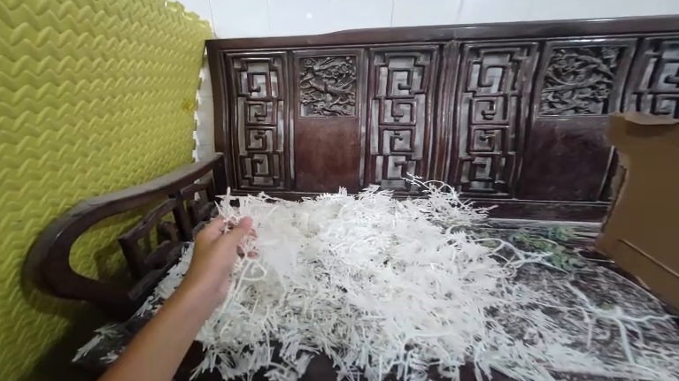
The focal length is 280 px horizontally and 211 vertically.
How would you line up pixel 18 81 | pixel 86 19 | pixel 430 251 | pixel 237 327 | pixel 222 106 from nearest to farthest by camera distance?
pixel 18 81
pixel 86 19
pixel 237 327
pixel 430 251
pixel 222 106

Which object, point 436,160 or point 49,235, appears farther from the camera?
point 436,160

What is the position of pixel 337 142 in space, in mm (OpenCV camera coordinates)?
(-6, -171, 726)

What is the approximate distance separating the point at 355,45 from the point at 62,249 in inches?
29.80

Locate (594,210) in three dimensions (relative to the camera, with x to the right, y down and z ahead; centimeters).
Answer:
(66.8, 5.8, 85.7)

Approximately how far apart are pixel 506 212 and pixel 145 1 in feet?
3.31

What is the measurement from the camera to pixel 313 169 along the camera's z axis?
778 millimetres

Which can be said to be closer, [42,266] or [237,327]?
[42,266]

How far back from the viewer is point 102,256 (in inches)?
20.68

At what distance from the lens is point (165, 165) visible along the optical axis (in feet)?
2.17

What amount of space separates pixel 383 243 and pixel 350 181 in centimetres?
25.3

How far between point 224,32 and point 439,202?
0.82 meters

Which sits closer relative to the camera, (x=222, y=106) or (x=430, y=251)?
(x=430, y=251)

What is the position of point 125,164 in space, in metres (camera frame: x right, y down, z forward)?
(-0.413, -0.063, 0.483)

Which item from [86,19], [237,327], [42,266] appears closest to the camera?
[86,19]

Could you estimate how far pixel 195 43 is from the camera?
564mm

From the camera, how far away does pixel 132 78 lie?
14.86 inches

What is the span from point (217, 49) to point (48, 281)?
2.301ft

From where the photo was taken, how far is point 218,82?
66.9 cm

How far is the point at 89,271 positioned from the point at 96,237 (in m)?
0.09

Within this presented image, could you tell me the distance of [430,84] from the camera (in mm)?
683

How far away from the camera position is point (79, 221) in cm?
34.5

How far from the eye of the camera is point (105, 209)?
38.4 centimetres
